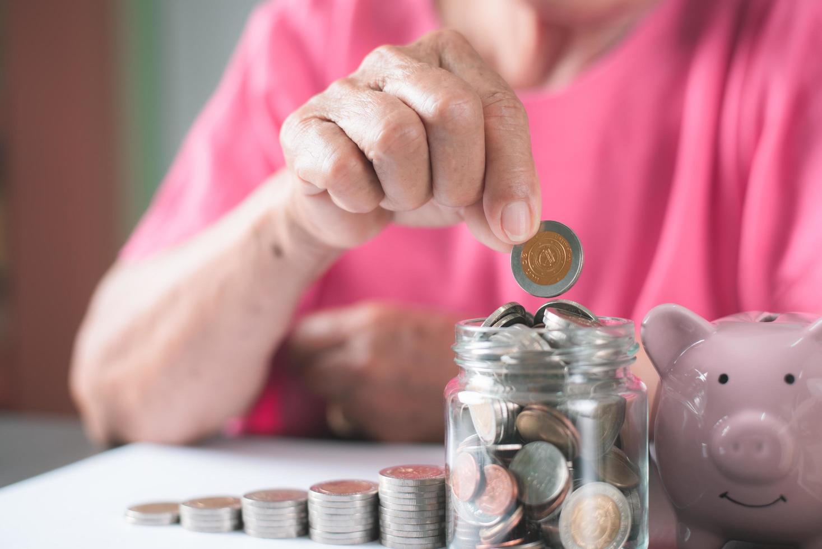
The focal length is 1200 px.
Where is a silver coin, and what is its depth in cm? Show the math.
Pixel: (548, 260)
Edge pixels: (525, 290), (571, 230)
Apparent size = sqrt((571 - 525)^2 + (290 - 230)^2) = 76 px
Real size: about 2.8 cm
Depth = focal length * real size / apparent size = 1200 * 2.8 / 76 = 44.2 cm
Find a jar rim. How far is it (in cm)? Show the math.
Pixel: (605, 321)
Edge pixels: (455, 326), (633, 326)
Apparent size = 633 - 455 = 178 px
Real size: about 5.8 cm
Depth = focal length * real size / apparent size = 1200 * 5.8 / 178 = 39.1 cm
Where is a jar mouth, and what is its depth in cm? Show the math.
Pixel: (546, 346)
Edge pixels: (452, 348), (638, 346)
Apparent size = sqrt((638 - 452)^2 + (348 - 346)^2) = 186 px
Real size: about 5.9 cm
Depth = focal length * real size / apparent size = 1200 * 5.9 / 186 = 38.1 cm
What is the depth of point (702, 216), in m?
0.635
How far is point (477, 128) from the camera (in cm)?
41.2
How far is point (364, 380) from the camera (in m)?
0.642
